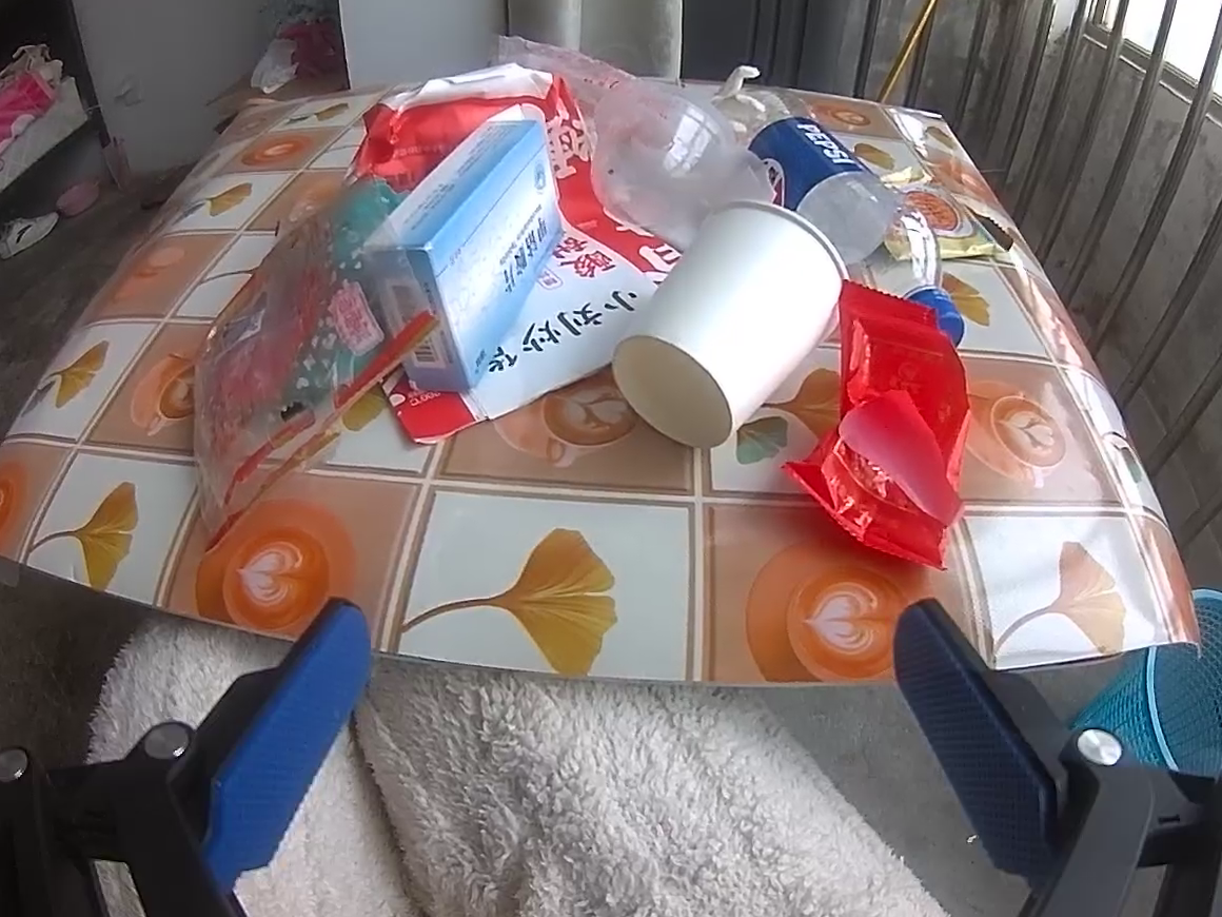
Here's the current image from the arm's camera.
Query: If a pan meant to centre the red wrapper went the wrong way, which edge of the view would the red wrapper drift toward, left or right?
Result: Right.
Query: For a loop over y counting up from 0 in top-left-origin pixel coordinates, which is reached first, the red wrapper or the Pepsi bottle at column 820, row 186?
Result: The Pepsi bottle.
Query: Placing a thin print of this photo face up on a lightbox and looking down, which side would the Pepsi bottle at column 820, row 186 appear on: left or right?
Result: Right.
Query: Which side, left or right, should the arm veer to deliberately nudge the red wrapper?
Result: Right.
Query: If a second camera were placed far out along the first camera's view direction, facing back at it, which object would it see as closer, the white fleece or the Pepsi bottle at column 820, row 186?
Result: The Pepsi bottle.
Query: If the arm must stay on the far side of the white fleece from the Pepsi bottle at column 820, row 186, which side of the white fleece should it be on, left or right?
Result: Left.
